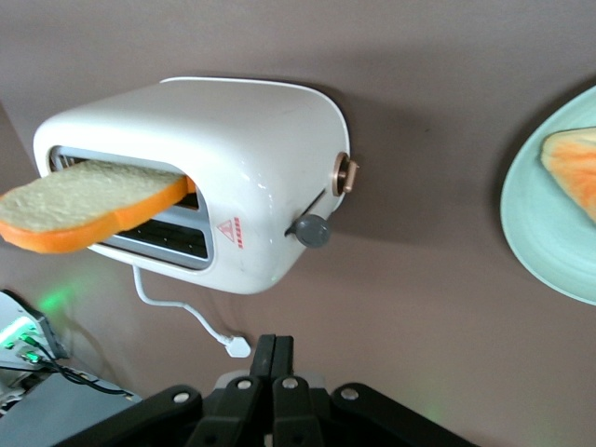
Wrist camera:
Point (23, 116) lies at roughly 0.52 m from the camera.
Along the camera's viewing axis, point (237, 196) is 0.22 m out.
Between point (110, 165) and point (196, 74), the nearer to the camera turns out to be point (110, 165).
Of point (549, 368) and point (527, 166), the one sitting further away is point (549, 368).
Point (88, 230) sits 0.20 m from the camera.
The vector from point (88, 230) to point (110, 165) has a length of 0.09 m.
